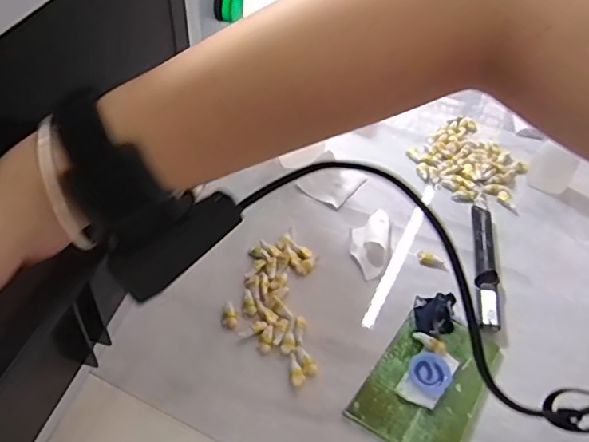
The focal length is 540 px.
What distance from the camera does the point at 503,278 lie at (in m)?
0.41

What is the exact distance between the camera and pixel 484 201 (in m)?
0.47

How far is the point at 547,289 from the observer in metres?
0.41

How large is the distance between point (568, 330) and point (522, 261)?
0.06m

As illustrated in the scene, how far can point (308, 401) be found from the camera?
34.1cm

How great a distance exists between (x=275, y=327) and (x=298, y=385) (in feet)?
0.14

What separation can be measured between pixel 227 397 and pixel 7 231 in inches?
6.93

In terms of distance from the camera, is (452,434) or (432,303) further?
(432,303)

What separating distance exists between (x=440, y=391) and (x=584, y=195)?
0.838 ft

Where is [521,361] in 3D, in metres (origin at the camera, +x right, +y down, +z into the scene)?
(0.155, 0.095, 0.369)

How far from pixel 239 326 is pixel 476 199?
237 millimetres

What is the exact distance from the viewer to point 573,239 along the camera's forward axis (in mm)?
444

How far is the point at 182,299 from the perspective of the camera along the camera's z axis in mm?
390

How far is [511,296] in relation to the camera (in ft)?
1.33

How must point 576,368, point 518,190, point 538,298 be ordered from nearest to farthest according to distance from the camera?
point 576,368 < point 538,298 < point 518,190

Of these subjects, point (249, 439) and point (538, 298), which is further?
point (538, 298)

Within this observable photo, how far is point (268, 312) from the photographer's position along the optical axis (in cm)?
38.2

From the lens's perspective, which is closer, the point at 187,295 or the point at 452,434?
the point at 452,434

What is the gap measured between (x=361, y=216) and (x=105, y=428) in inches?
9.69

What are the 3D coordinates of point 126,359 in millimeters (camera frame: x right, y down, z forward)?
(-111, 91, 357)

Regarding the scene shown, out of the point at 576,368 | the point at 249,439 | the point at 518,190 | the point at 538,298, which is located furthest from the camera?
the point at 518,190

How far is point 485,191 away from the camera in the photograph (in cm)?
47.7

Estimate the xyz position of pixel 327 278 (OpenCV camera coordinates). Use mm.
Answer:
(25, 43, 409)
